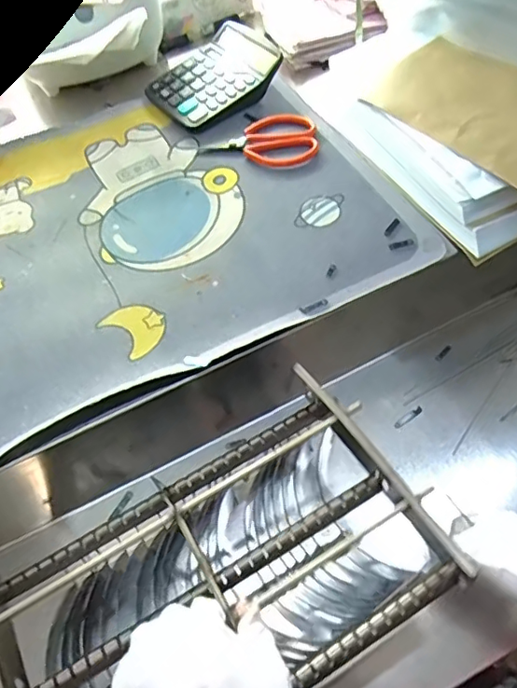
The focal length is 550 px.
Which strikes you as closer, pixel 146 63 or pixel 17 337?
pixel 17 337

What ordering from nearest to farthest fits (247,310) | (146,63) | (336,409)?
(336,409) < (247,310) < (146,63)

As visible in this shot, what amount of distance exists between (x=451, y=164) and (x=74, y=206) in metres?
0.381

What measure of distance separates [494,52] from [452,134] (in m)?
0.168

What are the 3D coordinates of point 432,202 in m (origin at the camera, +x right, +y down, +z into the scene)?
(0.169, -0.137, 0.534)

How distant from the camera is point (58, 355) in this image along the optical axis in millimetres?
493

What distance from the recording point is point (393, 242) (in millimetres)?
528

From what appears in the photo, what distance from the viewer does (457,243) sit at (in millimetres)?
523

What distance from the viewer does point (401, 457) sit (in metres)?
0.576

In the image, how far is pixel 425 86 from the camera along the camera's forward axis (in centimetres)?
57.2

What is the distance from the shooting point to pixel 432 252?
51.5 centimetres

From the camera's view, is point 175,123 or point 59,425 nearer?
point 59,425

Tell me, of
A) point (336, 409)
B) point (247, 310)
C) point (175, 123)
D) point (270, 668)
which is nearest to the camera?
point (270, 668)

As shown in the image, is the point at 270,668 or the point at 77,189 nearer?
the point at 270,668

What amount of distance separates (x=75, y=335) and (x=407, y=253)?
31.8 cm

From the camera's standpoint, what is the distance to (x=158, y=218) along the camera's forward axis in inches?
22.39

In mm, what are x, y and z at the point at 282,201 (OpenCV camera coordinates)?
(24, -145, 562)

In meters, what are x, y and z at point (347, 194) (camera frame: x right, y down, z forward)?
(0.091, -0.152, 0.560)

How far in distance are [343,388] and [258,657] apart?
0.315 meters

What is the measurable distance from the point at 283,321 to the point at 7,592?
31.3 centimetres

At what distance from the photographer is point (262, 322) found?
1.613 ft

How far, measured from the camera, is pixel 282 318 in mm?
491

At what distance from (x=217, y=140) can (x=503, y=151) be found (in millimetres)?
298
